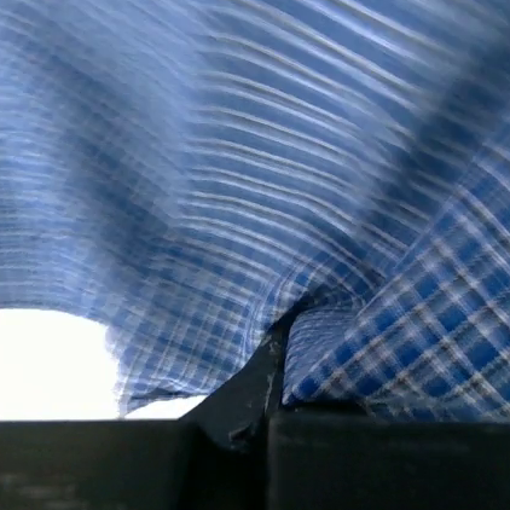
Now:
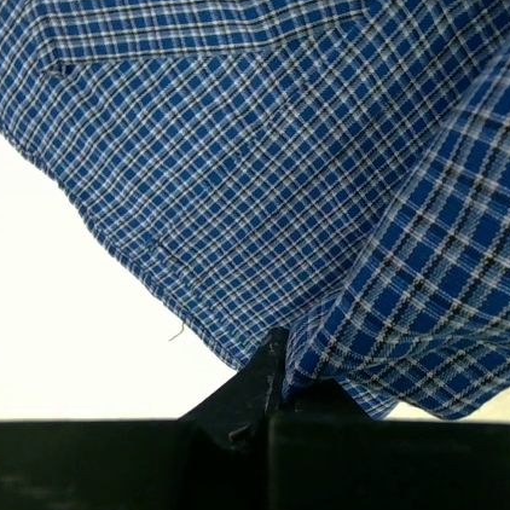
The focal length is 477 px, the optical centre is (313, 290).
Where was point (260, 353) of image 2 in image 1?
on the gripper
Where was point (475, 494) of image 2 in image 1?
on the gripper
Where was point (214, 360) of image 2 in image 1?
hidden
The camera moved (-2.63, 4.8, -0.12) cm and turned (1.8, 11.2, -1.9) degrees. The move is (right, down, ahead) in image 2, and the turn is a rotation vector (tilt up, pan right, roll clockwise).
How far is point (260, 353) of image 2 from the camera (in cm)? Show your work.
Match in image 1: it moves with the camera, so can't triangulate
Estimated depth ≈ 12.2 cm
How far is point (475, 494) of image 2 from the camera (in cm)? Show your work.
Match in image 1: it moves with the camera, so can't triangulate
Estimated depth ≈ 3.1 cm
